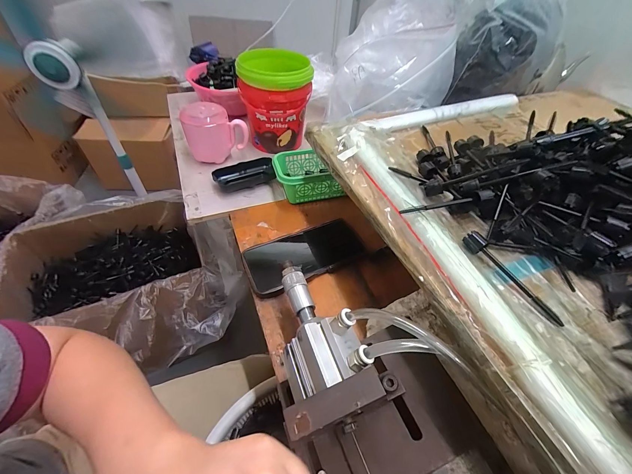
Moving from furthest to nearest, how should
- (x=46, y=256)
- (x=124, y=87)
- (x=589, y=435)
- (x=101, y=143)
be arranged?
(x=101, y=143) → (x=124, y=87) → (x=46, y=256) → (x=589, y=435)

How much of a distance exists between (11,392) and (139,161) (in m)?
1.502

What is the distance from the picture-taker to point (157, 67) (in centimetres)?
121.7

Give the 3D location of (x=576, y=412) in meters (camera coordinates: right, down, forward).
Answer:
(0.138, 0.093, 0.147)

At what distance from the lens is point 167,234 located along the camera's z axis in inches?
35.34

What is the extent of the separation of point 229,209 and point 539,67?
57.3 cm

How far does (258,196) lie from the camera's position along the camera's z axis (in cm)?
48.0

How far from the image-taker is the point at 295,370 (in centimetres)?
23.5

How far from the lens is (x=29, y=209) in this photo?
93.1 cm

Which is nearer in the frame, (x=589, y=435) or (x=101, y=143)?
(x=589, y=435)

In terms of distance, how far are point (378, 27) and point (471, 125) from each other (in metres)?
0.334

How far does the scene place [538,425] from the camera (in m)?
0.155

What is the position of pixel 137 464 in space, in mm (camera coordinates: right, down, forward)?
(-109, 139, 168)

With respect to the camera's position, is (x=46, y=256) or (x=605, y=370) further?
(x=46, y=256)

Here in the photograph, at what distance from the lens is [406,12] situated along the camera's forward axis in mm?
545

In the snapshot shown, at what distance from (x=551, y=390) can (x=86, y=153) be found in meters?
1.922

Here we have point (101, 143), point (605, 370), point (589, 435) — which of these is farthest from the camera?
point (101, 143)

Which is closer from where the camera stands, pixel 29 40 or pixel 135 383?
pixel 135 383

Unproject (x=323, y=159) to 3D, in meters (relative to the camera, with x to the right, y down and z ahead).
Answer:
(0.009, -0.097, 0.346)

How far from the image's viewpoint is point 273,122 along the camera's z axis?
1.677ft

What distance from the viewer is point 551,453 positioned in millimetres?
150

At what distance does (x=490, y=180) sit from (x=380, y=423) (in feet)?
0.778

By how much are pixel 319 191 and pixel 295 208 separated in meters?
0.049
